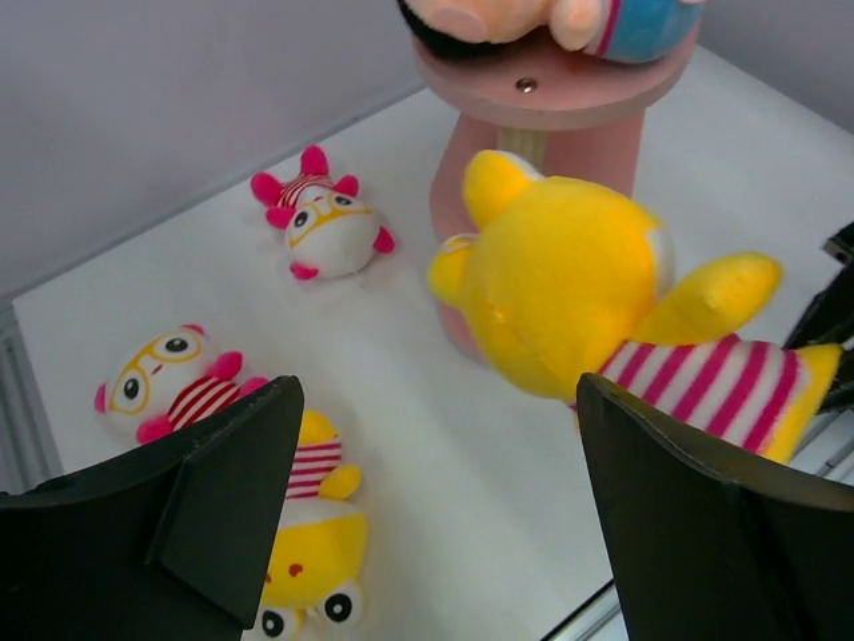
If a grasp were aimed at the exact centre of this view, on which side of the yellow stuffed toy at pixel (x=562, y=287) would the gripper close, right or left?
left
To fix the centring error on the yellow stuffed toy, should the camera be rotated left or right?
right
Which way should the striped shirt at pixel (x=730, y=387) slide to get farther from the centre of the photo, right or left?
right
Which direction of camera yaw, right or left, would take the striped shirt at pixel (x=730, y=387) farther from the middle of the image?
left
